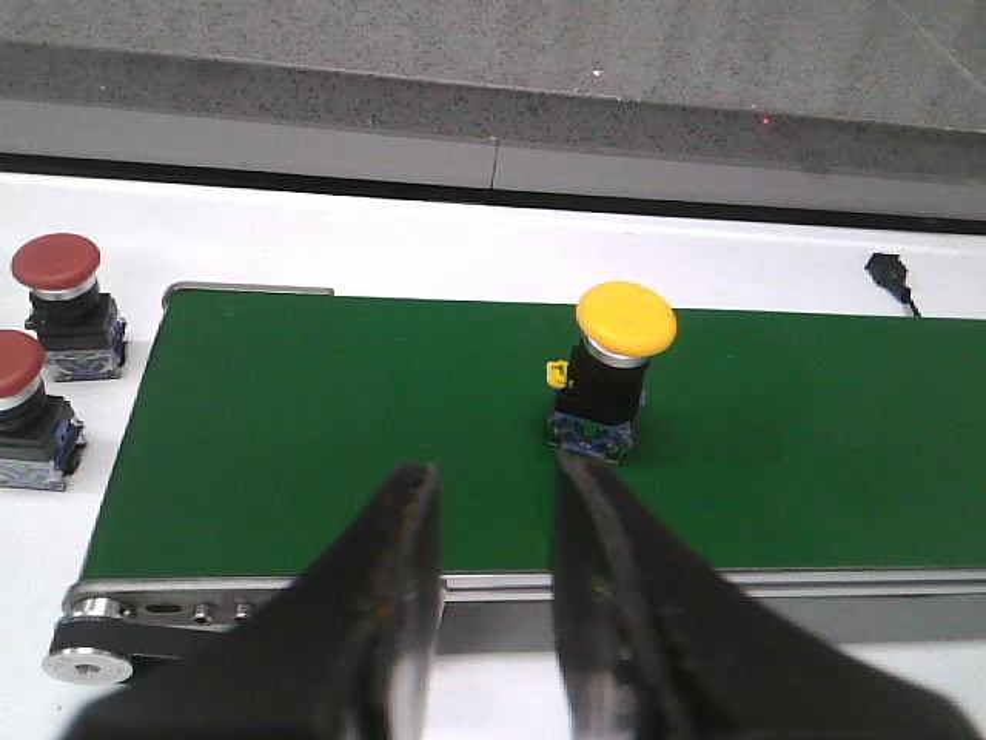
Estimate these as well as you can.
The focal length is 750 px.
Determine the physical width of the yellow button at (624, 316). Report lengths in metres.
0.037 metres.
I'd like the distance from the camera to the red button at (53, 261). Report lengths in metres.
0.359 metres.
